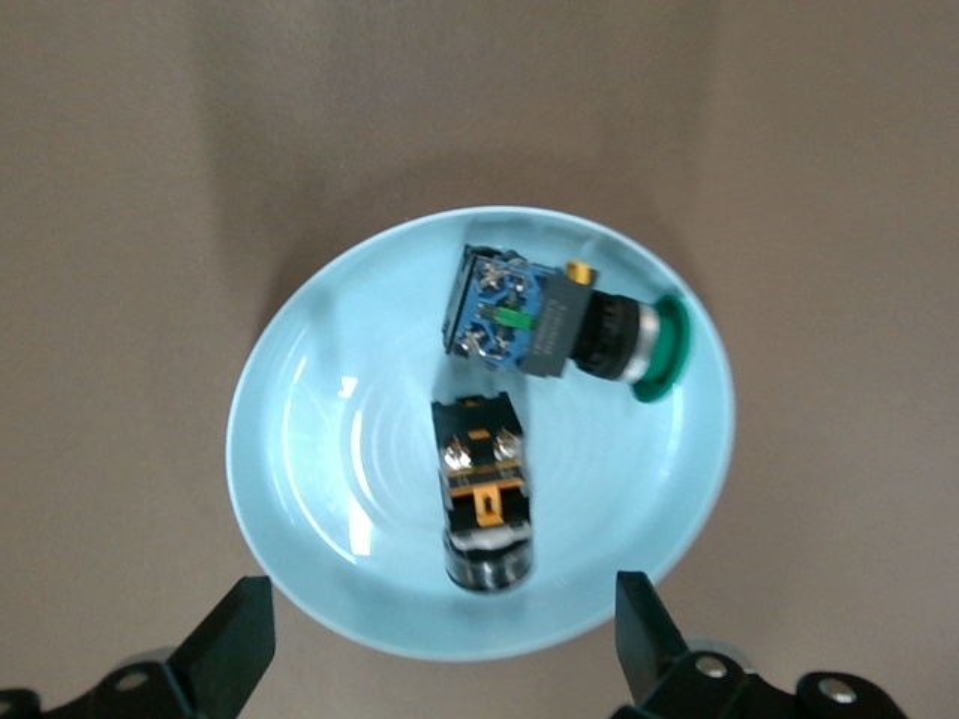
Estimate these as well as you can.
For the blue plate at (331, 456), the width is 0.181 m.
